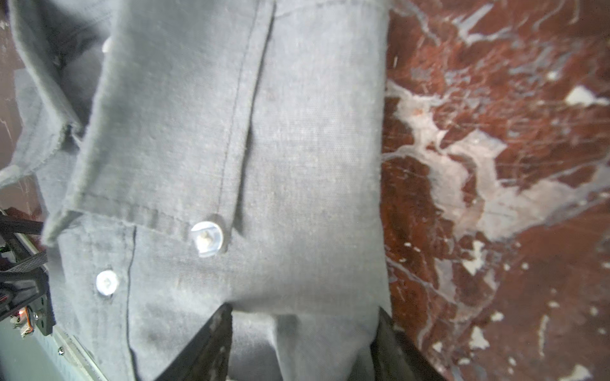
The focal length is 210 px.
Input: To slide the shiny button at (206, 232) toward the centre of the photo, which side of it should I push, right or left?
Output: Left.
Input: Which half of the photo, right or left, would you crop off to get rid of the shiny button at (206, 232)?
Output: Left.
